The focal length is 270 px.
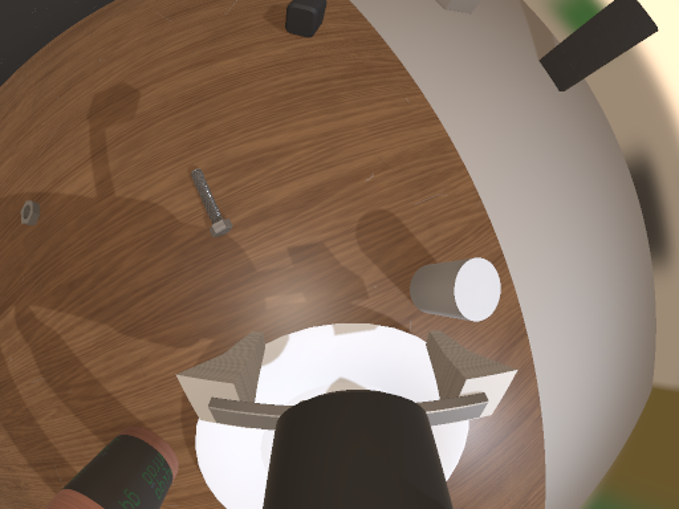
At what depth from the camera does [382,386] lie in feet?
0.543

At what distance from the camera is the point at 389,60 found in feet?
0.663

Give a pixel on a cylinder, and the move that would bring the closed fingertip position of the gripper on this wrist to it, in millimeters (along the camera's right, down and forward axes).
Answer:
[456, 289], offset (57, -28, -8)

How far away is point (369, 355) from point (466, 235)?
0.118 meters

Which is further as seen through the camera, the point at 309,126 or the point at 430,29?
the point at 430,29

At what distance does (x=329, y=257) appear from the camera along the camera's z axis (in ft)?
0.566

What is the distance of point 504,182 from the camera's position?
1.358m

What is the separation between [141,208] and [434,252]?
8.26 inches

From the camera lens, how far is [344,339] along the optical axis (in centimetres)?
15.4

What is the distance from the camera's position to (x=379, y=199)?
0.184 metres

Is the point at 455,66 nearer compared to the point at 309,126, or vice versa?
the point at 309,126

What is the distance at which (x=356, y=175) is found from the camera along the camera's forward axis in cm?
18.2

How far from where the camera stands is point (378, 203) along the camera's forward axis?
0.183m

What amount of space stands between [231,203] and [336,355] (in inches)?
4.55

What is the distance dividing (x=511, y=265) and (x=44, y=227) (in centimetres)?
168.1

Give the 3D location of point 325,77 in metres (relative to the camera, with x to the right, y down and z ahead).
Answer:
(-0.011, -0.143, 0.187)

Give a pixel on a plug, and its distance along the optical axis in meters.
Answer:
[304,16], 0.162 meters

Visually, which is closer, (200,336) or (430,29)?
(200,336)

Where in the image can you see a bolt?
(211, 206)

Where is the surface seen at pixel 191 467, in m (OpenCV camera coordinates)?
(-0.109, 0.157, 0.135)
